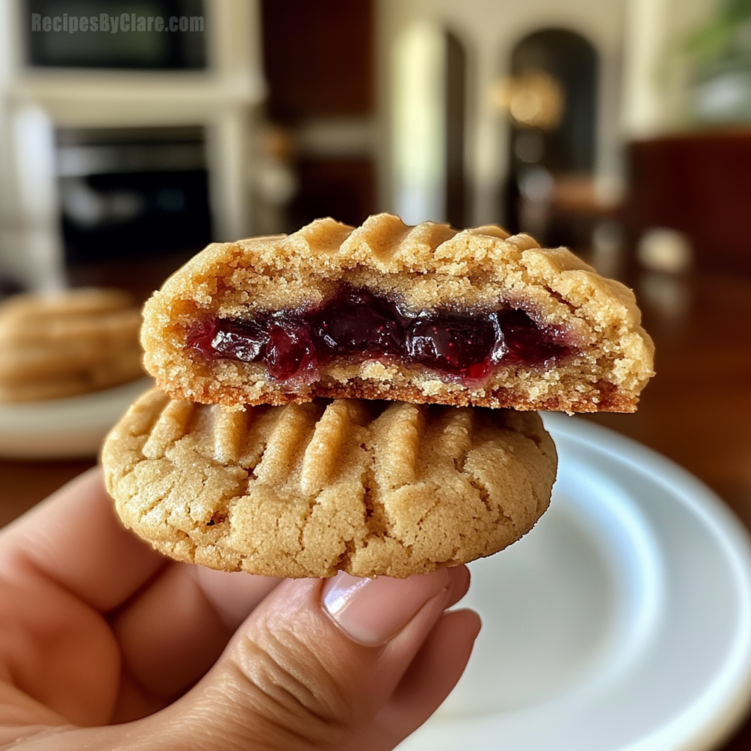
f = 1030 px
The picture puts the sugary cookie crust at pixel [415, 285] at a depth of 129 millimetres.
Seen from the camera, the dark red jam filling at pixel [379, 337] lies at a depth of 131 millimetres.
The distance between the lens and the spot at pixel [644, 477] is 187 millimetres.
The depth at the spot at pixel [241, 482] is 121 millimetres.
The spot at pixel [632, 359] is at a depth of 122 millimetres.
